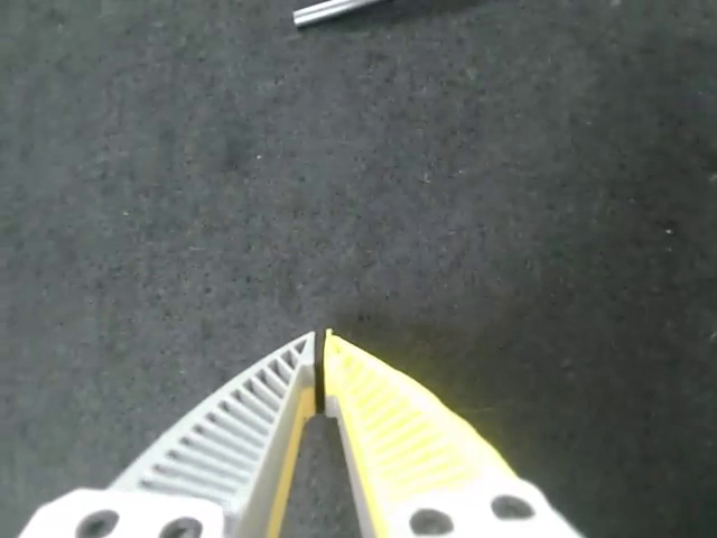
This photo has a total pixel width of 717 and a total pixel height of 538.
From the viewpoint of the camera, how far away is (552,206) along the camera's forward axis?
134 mm

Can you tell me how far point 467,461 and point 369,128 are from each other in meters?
0.089

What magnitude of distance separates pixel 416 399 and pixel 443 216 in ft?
0.179

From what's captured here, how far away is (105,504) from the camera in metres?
0.071

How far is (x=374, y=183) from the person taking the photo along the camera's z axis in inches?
5.40

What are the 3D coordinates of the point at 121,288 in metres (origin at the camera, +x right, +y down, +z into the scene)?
(-0.061, 0.007, 0.140)

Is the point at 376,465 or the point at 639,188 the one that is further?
the point at 639,188

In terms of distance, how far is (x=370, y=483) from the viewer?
0.082 metres

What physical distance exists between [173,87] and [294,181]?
0.044 m

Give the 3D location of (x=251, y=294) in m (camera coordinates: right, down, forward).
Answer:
(-0.026, 0.008, 0.137)

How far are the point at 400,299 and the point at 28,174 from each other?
0.361 ft

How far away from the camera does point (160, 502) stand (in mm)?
71

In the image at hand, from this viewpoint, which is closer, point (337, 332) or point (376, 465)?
point (376, 465)

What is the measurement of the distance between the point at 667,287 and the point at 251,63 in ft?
0.410

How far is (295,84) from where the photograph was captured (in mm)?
141

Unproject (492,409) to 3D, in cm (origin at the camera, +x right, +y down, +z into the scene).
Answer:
(3.7, 3.8, 13.1)

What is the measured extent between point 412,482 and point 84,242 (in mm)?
110

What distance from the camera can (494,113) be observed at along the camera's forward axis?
0.448 ft

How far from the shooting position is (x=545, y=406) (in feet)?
0.426

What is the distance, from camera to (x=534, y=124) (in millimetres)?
136
